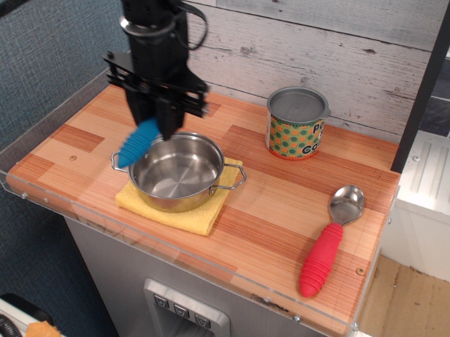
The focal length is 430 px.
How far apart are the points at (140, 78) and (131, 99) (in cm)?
2.9
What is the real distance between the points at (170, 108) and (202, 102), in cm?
2.7
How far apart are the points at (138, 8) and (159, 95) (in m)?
0.081
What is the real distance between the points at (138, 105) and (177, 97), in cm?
4.3
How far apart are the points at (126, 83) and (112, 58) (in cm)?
2.5
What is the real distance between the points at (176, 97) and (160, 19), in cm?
6.6
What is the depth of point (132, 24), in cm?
32.0
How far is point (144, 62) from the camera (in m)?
0.342
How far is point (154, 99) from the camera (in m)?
0.376
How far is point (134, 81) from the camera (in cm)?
37.1
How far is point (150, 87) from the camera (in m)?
0.373
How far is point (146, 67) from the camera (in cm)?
34.4
